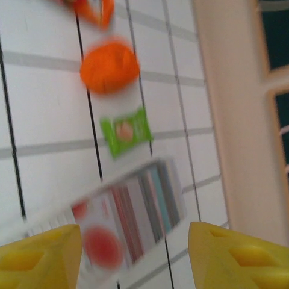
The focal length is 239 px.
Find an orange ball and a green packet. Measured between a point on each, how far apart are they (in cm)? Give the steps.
Orange ball: pixel (109, 66), depth: about 27.3 cm
Green packet: pixel (126, 131), depth: about 32.3 cm
Difference across the image: about 7.4 cm
Depth difference = 32.3 - 27.3 = 5.0 cm
Straight-line distance = sqrt(difference across the image^2 + depth difference^2) = sqrt(7.4^2 + 5.0^2) = 8.9 cm
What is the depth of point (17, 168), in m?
0.241
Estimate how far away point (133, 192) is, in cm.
26.6
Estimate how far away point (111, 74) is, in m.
0.277
